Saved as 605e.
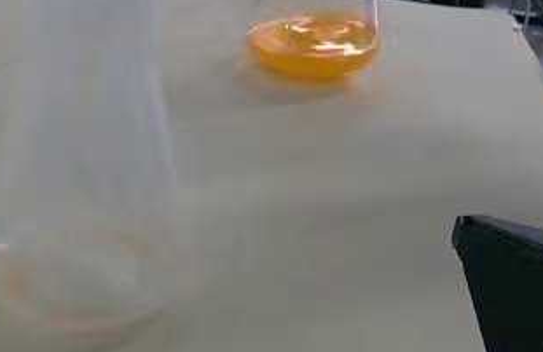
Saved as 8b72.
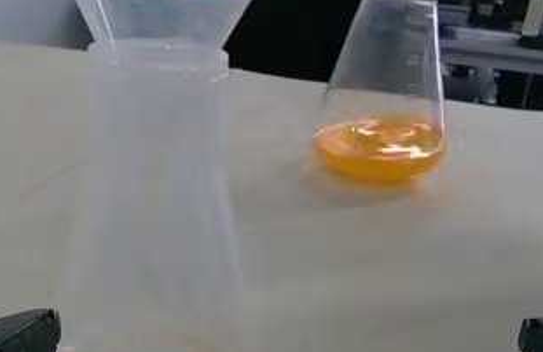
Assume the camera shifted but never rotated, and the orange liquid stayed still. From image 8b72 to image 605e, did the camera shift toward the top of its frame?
No.
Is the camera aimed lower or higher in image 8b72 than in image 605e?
Higher.
